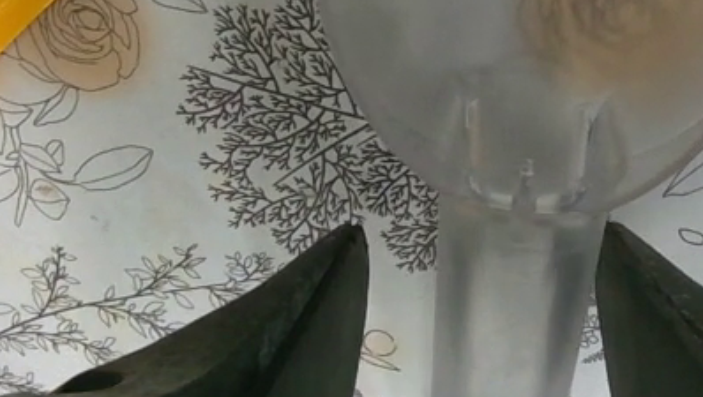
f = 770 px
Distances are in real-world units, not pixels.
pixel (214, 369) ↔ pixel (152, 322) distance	110 mm
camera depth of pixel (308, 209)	162 mm
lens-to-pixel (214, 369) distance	84 mm
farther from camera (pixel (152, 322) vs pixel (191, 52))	Pixel (152, 322)
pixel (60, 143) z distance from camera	172 mm
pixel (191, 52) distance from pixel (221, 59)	6 mm
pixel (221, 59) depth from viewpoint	152 mm
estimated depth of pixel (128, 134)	166 mm
